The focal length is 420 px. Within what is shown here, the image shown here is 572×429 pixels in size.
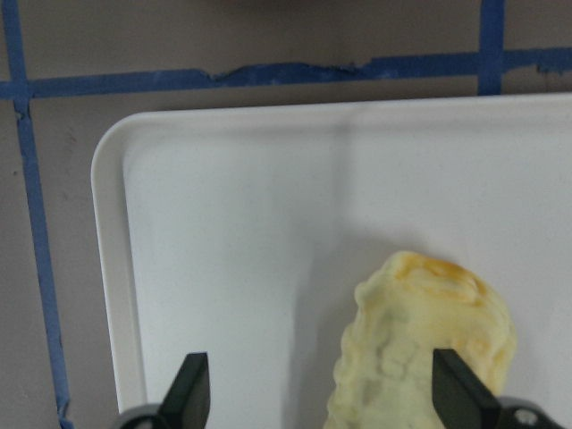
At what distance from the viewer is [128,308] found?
0.234 m

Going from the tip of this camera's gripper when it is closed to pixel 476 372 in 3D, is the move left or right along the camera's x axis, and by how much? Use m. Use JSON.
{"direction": "right", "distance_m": 0.062}

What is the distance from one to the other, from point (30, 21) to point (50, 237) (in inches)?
4.62

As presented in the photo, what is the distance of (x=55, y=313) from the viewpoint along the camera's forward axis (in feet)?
0.818

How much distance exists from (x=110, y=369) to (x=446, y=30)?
25.7cm

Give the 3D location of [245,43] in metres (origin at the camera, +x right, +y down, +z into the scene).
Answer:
(-0.020, -0.082, 0.199)

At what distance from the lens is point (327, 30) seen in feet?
0.628

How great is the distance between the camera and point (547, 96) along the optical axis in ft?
0.562

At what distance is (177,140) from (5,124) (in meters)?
0.104

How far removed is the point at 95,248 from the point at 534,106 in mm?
231

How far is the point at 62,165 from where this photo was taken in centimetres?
23.0

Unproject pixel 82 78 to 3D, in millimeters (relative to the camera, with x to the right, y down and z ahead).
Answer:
(-108, -72, 218)

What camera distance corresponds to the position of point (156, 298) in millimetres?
232

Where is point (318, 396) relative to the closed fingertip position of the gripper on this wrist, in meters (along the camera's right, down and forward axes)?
(0.005, 0.041, 0.066)

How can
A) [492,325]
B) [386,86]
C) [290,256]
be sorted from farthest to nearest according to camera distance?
[290,256] > [386,86] > [492,325]

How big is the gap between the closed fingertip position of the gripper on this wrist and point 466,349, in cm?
5.9

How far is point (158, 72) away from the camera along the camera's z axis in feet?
0.688

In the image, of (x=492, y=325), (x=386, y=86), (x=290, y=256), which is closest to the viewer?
(x=492, y=325)

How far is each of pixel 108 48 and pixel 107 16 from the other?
0.051ft

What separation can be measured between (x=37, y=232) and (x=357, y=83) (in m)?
0.197

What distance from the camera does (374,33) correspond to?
0.617ft

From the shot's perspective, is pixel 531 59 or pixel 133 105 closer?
pixel 531 59

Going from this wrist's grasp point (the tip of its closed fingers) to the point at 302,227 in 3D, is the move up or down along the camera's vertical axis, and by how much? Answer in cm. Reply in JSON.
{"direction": "up", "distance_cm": 5.1}

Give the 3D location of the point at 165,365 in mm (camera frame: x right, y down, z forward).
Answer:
(-70, 87, 240)

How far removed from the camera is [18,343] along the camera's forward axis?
25.9 centimetres

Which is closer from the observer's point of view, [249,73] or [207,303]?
[249,73]

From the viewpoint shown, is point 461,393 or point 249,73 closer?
point 461,393
